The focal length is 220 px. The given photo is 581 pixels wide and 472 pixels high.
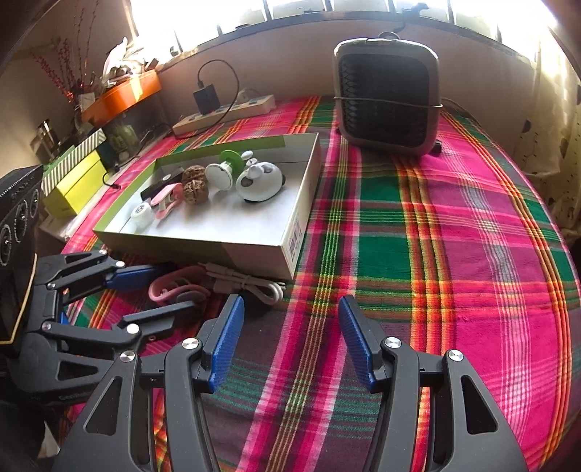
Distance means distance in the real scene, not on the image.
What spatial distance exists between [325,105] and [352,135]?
0.22 metres

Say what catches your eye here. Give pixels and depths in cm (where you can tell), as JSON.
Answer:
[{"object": "grey fan heater", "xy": [389, 94], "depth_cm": 16.6}, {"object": "shallow white box", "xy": [301, 232]}, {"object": "orange tray", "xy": [120, 94]}, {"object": "pink ear-hook headset", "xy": [171, 291], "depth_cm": 13.6}, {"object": "black charger", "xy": [206, 99], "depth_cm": 40.3}, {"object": "grey coiled cable", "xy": [251, 283]}]

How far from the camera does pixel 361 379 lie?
7.0 cm

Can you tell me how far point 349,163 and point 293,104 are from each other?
291mm

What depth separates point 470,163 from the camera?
0.626ft

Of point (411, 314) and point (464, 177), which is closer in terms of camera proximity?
point (411, 314)

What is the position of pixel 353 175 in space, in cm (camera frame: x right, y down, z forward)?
(6.3, -6.5, 20.4)

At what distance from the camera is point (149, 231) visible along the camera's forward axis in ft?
0.69

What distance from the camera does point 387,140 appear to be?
0.665 feet

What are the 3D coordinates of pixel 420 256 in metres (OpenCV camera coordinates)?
(0.090, 0.009, 0.135)

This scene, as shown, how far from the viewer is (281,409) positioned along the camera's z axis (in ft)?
0.30

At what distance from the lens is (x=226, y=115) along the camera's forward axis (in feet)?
1.33

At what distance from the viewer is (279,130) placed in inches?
12.37

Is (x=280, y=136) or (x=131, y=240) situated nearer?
(x=131, y=240)

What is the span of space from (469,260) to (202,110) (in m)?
0.55

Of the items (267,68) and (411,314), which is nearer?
(411,314)

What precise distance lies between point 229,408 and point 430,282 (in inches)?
5.62

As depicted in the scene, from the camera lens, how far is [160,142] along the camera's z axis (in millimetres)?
469
